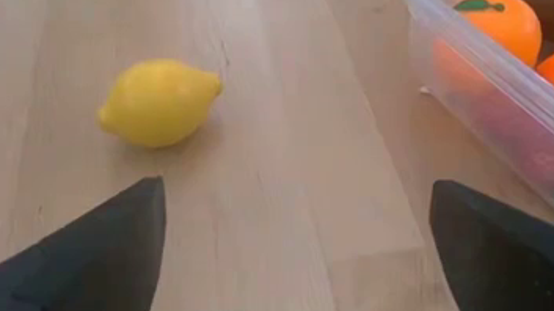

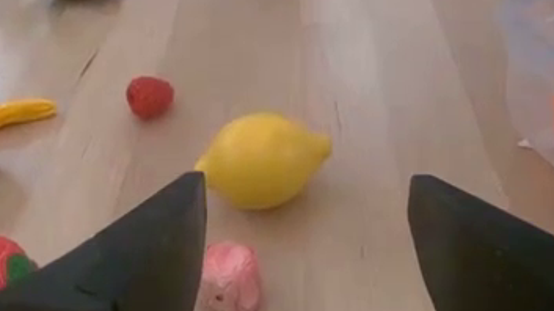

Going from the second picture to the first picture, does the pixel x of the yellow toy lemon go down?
yes
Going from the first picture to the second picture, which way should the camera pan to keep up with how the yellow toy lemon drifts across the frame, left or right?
right
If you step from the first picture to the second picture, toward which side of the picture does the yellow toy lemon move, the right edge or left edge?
right edge
